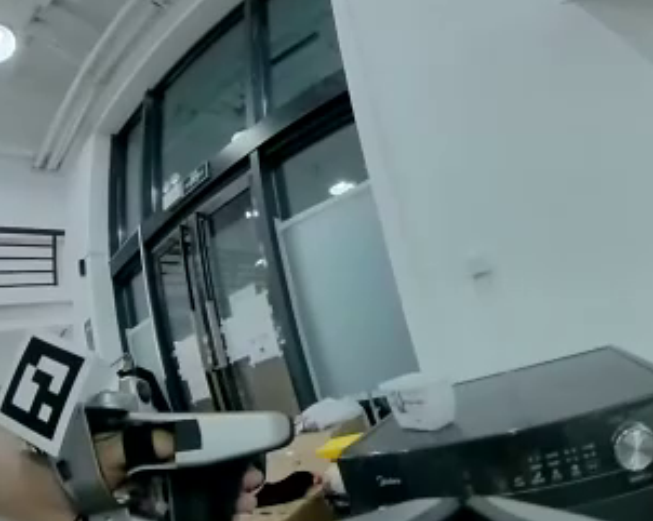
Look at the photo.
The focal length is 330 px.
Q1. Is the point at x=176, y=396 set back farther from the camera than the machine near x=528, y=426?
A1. yep

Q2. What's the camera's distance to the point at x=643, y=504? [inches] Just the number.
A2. 8.3

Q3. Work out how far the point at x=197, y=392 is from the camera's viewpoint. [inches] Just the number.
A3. 113.5

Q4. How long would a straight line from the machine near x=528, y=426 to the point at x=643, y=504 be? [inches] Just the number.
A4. 8.5

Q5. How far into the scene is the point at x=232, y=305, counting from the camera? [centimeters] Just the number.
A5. 257.8

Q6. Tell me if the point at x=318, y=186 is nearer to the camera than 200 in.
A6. yep

